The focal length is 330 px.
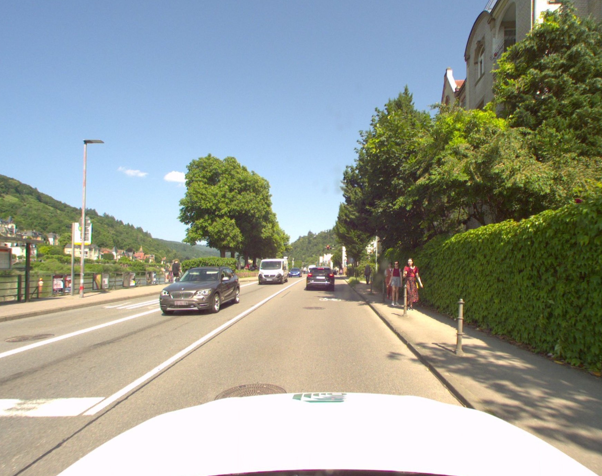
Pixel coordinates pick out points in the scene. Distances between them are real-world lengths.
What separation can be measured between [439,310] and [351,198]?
9.68 meters

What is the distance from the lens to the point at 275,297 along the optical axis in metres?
15.4

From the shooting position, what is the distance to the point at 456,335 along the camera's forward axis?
6.48 m

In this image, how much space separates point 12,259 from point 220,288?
8848 mm

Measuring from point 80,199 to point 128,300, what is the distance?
4954 mm

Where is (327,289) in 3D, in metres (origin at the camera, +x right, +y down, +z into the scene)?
(1.80, 3.36, 21.67)

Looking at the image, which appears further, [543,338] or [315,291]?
[315,291]

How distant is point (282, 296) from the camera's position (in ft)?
52.2

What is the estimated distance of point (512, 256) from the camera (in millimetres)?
6196

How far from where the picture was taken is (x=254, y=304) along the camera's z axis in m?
12.9

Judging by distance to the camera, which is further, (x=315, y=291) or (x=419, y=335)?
(x=315, y=291)

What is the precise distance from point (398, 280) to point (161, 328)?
26.8 ft

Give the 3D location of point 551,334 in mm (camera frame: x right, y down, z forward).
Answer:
(4056, 1537, 5104)

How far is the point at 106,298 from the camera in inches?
571

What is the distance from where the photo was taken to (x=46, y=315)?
10686mm

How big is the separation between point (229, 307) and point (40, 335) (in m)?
5.32

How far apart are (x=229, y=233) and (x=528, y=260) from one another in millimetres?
40058

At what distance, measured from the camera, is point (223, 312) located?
10.6 metres

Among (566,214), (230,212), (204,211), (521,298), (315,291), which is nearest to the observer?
(566,214)

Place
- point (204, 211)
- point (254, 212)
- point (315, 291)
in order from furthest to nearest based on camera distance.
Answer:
point (254, 212)
point (204, 211)
point (315, 291)

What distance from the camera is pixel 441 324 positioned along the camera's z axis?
776 centimetres

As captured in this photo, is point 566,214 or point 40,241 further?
point 40,241

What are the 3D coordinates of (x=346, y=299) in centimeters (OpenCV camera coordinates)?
(210, 280, 1507)
